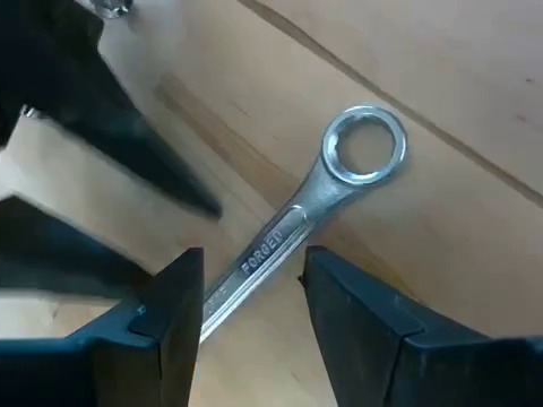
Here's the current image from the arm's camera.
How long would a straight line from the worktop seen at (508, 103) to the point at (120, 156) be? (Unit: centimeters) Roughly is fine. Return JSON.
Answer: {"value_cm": 9}
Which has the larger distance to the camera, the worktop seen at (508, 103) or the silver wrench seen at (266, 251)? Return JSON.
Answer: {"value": "silver wrench"}
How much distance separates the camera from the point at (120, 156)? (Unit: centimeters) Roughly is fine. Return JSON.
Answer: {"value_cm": 10}
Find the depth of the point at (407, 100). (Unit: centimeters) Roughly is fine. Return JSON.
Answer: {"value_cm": 9}
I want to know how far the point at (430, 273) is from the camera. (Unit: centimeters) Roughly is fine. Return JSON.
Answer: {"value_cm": 9}
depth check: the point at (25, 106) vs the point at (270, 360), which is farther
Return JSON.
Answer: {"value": "point at (270, 360)"}
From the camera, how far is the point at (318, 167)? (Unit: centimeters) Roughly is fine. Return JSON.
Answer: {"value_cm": 10}
